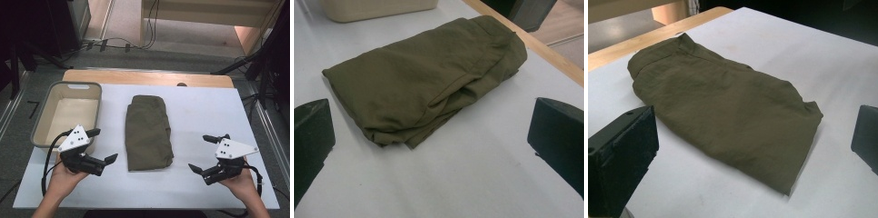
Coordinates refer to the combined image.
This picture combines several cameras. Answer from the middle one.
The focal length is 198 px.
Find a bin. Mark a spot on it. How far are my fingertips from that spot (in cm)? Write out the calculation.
Where the fingertips would meet: at (432, 120), depth ≈ 11.2 cm
Bin: at (375, 9), depth ≈ 37.1 cm
Ahead = object depth − fingertip depth = 37.1 − 11.2 = 25.9 cm
Right of the fingertips ≈ -8.8 cm
Down from the fingertips ≈ -19.4 cm
Total distance = √(ahead² + right² + down²) = √(25.9² + (-8.8)² + (-19.4)²) = 33.5 cm
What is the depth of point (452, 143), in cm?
23.9
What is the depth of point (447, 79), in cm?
24.2
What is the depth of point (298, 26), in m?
0.340
